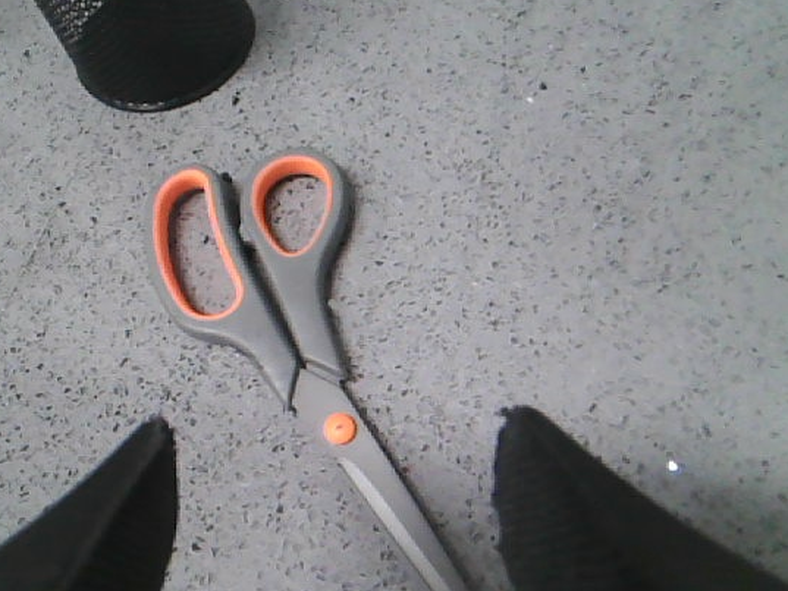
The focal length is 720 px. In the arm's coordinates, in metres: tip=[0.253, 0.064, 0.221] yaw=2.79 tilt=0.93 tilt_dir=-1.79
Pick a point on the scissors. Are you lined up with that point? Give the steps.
Scissors: pixel (279, 323)
Going straight down, the gripper lands at: (413, 573)
Gap right in the image ≈ -0.037 m
Gap up in the image ≈ 0.079 m
Image right, in the arm's axes = (cos(yaw), sin(yaw)) = (cos(2.79), sin(2.79)) = (-0.939, 0.344)
Image up, in the arm's axes = (-sin(yaw), cos(yaw)) = (-0.344, -0.939)
Move = gap right × image right + gap up × image up = -0.037 × (-0.939, 0.344) + 0.079 × (-0.344, -0.939) = (0.008, -0.087) m
Goal = tip + move = (0.253, 0.064) + (0.008, -0.087) = (0.261, -0.023) m
Distance to move = √(0.008² + (-0.087)²) = 0.087 m
Lined up (within 0.02 m)? 0.087 ≥ 0.02, so no
